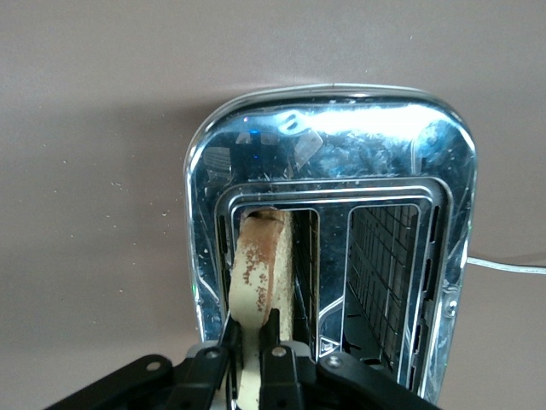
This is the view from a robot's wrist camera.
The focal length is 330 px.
1. Can you measure the surface at (x=455, y=298) to the upright toast at (x=255, y=268)?
12.3 cm
2. Given 5.7 cm, is the upright toast at (x=255, y=268) nearer the camera than that? Reply YES or NO.
NO
3. Say the depth of the surface at (x=337, y=159).
15.4 cm
4. Which sits closer to the camera, the surface at (x=444, y=266) or the surface at (x=271, y=340), in this frame?
the surface at (x=271, y=340)
5. In this picture, how far from the camera is the surface at (x=470, y=267)?
39.4 cm
6. Ranking the surface at (x=455, y=298) and the surface at (x=246, y=189) by distance from the camera, which comes out farther?
the surface at (x=455, y=298)
